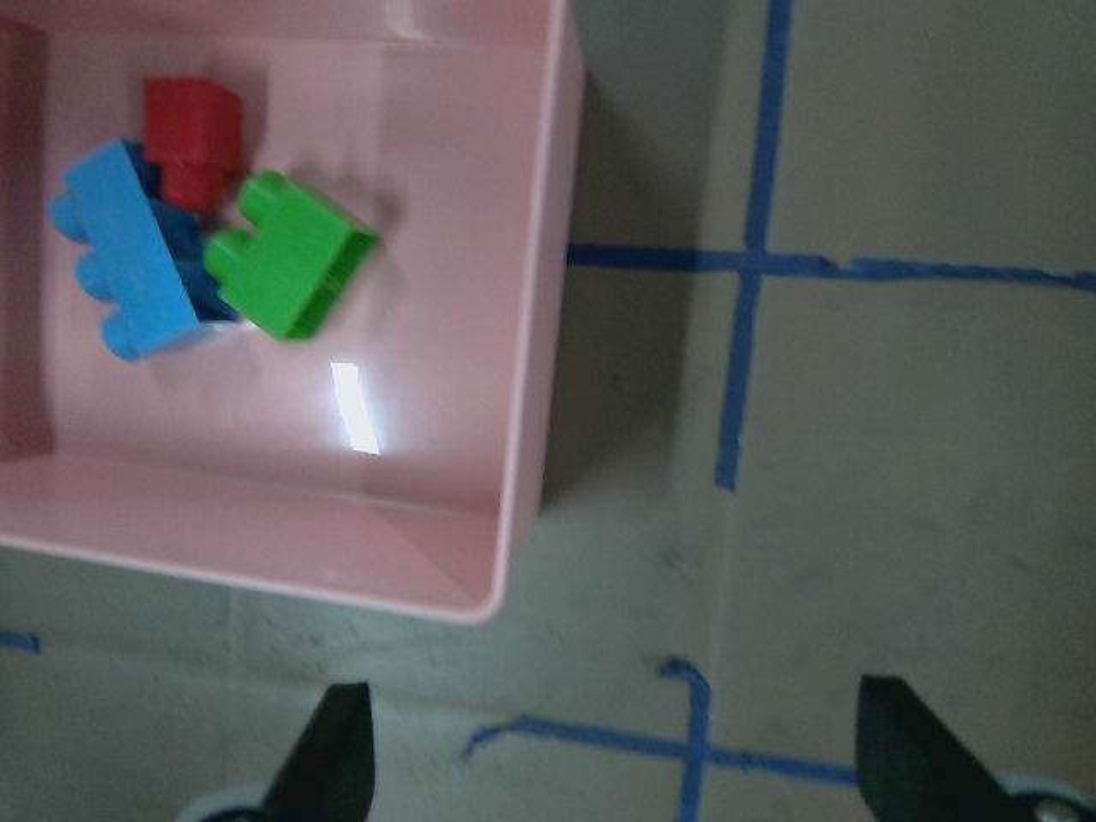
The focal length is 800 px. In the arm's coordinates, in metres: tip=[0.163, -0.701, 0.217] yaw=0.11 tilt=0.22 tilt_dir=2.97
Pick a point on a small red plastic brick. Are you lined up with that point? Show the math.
Small red plastic brick: pixel (192, 115)
Spot straight below the gripper: (674, 508)
Error right in the image ≈ -0.209 m
Error up in the image ≈ 0.183 m
Image right, in the arm's axes = (cos(yaw), sin(yaw)) = (cos(0.11), sin(0.11)) = (0.994, 0.110)
Image up, in the arm's axes = (-sin(yaw), cos(yaw)) = (-0.110, 0.994)
Move = error right × image right + error up × image up = -0.209 × (0.994, 0.110) + 0.183 × (-0.110, 0.994) = (-0.228, 0.159) m
Goal = tip + move = (0.163, -0.701) + (-0.228, 0.159) = (-0.065, -0.542) m
Distance to move = √((-0.228)² + 0.159²) = 0.278 m
Lined up (within 0.02 m)? 0.278 ≥ 0.02, so no
